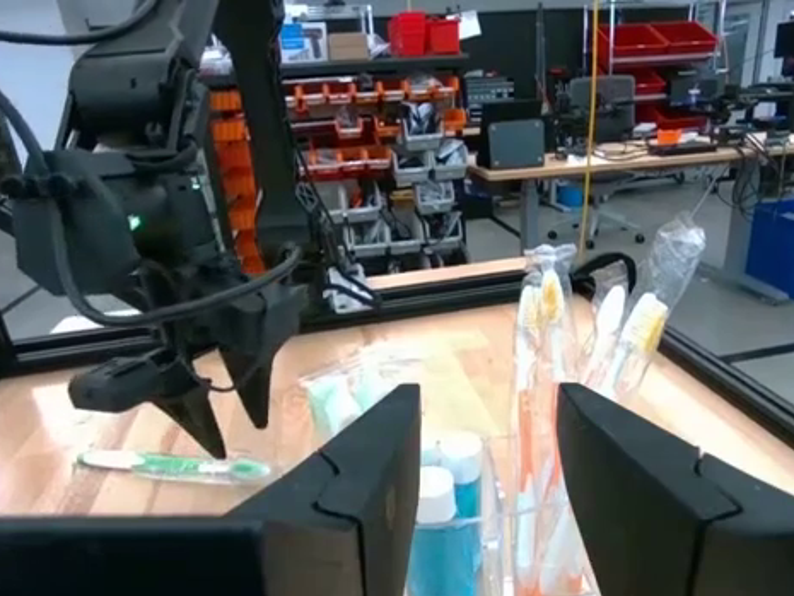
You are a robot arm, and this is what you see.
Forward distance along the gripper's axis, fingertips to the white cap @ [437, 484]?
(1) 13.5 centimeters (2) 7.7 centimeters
1
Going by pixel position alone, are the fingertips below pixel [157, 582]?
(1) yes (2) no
2
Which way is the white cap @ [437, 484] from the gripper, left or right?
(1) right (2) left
2
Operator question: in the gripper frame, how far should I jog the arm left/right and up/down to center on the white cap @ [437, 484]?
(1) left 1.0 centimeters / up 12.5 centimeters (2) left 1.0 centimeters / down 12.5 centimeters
2
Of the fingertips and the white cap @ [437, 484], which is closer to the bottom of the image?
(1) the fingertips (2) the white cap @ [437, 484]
2
